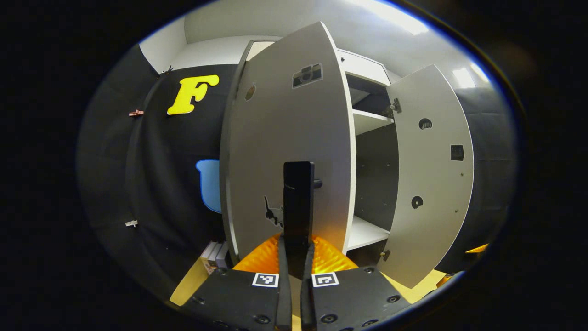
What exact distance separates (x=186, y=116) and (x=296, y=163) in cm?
21.8

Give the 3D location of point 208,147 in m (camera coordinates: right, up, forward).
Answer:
(-0.131, 0.035, 0.201)

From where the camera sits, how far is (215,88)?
196 mm

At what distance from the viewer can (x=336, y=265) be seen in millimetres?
77

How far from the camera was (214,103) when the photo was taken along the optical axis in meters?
0.196

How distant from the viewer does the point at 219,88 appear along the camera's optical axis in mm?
198

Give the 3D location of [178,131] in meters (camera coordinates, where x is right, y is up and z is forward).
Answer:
(-0.187, 0.066, 0.180)

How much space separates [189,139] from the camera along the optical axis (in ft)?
0.613

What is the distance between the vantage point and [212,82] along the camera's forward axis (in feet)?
0.630

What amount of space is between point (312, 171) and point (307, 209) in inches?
1.35

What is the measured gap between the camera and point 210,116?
19.6cm

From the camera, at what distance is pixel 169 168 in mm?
177

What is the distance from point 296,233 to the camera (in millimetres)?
101

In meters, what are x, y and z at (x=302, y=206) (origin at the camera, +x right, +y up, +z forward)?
(0.008, -0.034, 0.109)
